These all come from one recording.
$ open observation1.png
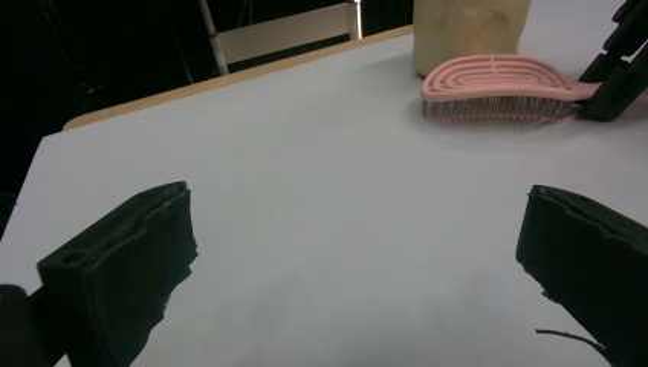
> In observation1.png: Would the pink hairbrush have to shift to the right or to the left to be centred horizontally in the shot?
left
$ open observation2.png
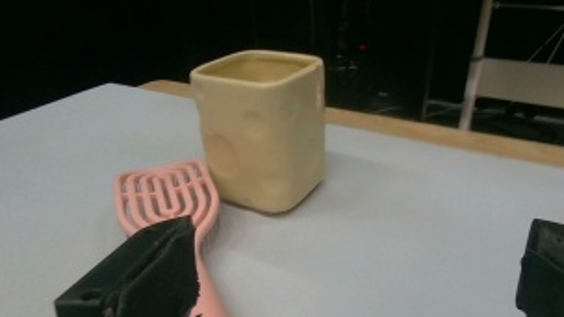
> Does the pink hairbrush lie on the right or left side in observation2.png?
left
